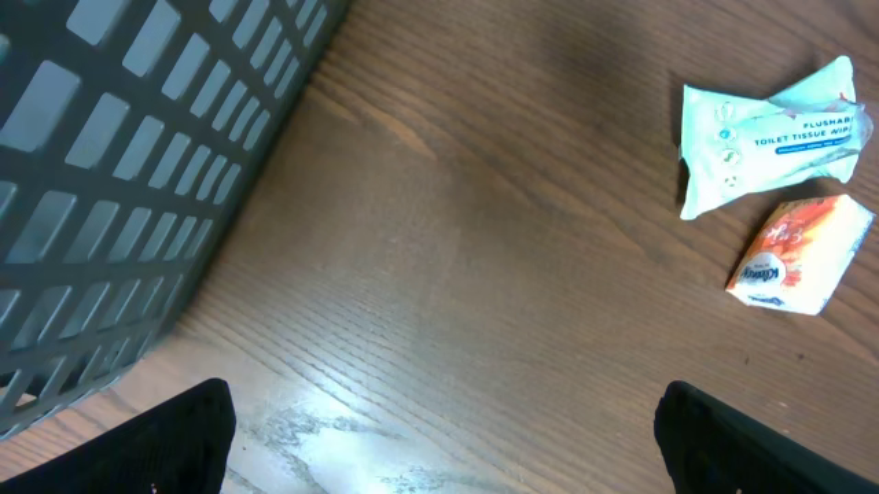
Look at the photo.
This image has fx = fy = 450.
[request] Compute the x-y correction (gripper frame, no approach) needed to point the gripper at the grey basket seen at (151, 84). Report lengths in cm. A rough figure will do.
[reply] 11 cm to the left and 5 cm up.
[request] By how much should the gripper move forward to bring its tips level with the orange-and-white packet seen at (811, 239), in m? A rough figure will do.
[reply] 0.17 m.
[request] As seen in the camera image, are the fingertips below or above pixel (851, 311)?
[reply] Below.
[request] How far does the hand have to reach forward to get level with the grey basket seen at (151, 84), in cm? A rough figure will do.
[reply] 10 cm.
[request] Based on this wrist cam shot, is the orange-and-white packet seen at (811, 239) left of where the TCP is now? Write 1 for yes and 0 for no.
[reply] 0
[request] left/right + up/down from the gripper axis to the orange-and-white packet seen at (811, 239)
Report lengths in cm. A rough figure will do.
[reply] 22 cm to the right and 4 cm down.
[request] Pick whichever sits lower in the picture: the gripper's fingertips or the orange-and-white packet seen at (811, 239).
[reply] The gripper's fingertips.
